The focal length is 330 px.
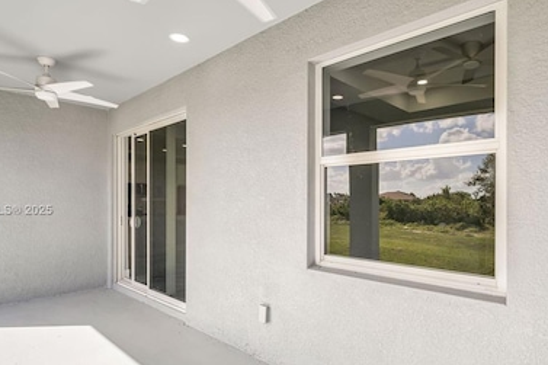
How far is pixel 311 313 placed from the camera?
229cm

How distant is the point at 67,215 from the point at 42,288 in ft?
3.25

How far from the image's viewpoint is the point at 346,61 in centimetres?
240

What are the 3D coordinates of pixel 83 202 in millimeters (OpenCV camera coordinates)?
(-2587, 332, 5267)

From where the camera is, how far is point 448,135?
69.6 inches

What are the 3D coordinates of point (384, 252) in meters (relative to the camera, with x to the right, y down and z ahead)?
(0.75, 0.47, 2.08)

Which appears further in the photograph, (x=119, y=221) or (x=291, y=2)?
(x=119, y=221)

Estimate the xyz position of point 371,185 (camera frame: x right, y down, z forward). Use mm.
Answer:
(689, 26, 2215)

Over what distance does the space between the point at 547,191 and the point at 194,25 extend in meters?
2.66

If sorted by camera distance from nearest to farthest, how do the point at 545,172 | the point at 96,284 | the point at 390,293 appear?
the point at 545,172, the point at 390,293, the point at 96,284

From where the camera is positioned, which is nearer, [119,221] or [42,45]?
[42,45]

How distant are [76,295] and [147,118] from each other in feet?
8.51

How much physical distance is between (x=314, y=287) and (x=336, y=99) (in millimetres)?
1370

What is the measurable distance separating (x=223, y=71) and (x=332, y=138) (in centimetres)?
139

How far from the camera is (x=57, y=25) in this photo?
303 cm

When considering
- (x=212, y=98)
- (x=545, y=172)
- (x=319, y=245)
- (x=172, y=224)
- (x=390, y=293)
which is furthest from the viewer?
(x=172, y=224)

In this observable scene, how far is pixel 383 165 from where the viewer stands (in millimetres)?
2128

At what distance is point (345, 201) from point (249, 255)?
3.30 feet

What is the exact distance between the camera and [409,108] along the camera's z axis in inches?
80.2

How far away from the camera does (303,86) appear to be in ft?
8.19

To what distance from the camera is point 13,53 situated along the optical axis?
365 centimetres

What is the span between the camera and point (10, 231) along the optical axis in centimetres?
480

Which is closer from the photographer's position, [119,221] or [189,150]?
[189,150]
